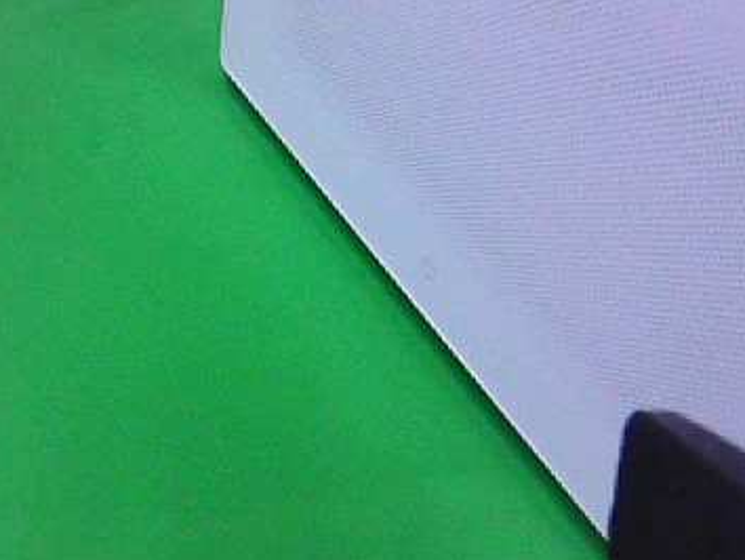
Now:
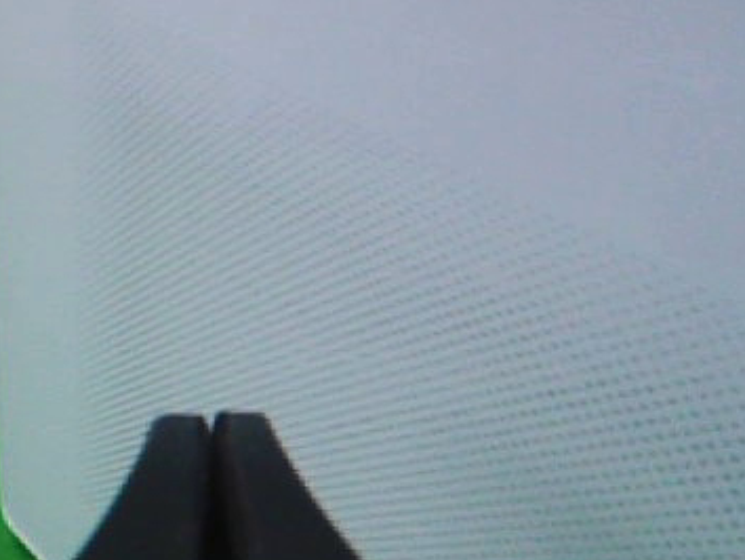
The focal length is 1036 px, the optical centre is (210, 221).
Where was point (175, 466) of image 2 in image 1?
on the gripper
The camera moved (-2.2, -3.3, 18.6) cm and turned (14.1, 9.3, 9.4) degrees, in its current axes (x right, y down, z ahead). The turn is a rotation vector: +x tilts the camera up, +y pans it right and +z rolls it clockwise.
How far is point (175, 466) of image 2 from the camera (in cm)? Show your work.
Same point in image 1: it moves with the camera, so can't triangulate
Depth by eye ~ 10.2 cm
